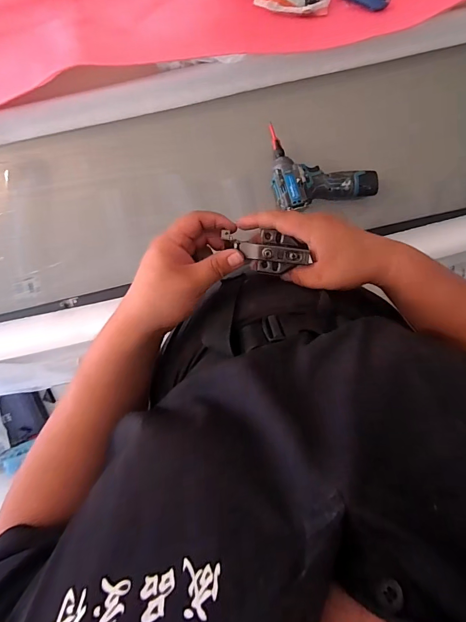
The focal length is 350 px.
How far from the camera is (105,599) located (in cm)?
21.3

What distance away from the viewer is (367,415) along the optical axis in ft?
0.746

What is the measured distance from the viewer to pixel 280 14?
60.2 cm

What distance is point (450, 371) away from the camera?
9.77 inches

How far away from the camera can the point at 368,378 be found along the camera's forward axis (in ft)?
0.816

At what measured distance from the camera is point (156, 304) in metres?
0.355

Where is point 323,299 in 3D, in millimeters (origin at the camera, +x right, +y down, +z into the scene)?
(97, -15, 364)

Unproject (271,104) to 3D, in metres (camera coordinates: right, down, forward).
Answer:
(0.084, -0.449, 0.690)

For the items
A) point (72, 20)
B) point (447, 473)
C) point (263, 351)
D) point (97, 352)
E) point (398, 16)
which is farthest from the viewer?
point (72, 20)

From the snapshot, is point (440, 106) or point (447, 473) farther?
point (440, 106)

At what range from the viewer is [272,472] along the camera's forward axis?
0.229 metres

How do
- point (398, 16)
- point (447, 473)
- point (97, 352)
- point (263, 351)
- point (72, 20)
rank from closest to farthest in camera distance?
point (447, 473) → point (263, 351) → point (97, 352) → point (398, 16) → point (72, 20)

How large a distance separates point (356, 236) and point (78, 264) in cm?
62.9

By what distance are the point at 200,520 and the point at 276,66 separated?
73.9 cm

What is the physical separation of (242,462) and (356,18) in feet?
2.657

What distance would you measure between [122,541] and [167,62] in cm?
77.8

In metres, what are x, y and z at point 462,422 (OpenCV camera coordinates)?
(0.141, 0.065, 0.217)

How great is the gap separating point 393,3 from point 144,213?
0.685 metres

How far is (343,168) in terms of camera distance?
27.24 inches

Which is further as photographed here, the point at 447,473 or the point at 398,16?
the point at 398,16

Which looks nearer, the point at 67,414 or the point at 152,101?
the point at 67,414

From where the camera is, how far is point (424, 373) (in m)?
0.249

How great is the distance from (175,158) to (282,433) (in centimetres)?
65.5
